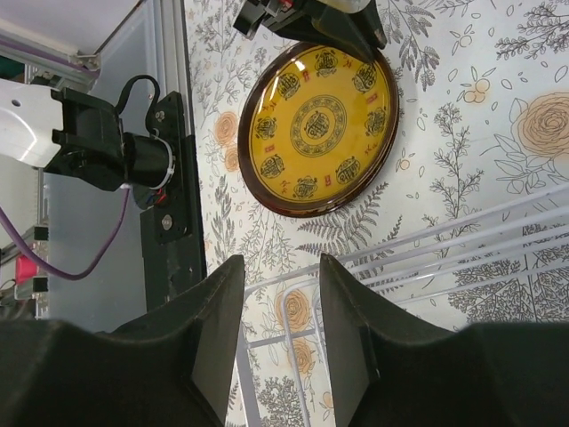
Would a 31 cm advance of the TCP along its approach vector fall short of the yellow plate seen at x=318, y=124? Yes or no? No.
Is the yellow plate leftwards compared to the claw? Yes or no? No.
